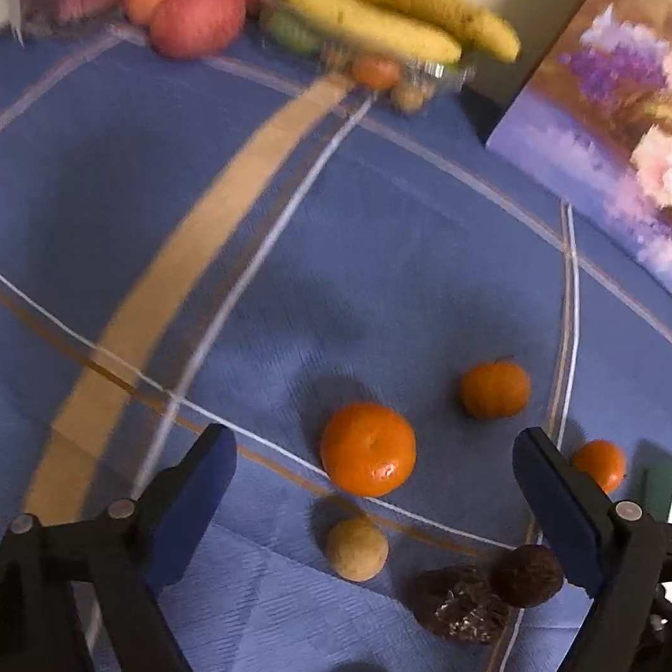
If paint floods the photo upward from the bottom, does the small tan fruit at (356, 545) stay clear of it longer than the green fruit at (288, 30)?
no
If the green fruit at (288, 30) were picked up and set down right beside the small tan fruit at (356, 545), would it have moved mostly toward the camera or away from the camera?
toward the camera
Suppose a person claims the green fruit at (288, 30) is closer to the lens than the large orange at (370, 453). Is that person wrong or right?
wrong
Reading the photo row by row from the bottom, which of the green fruit at (288, 30) or the large orange at (370, 453) would you reach first?
the large orange
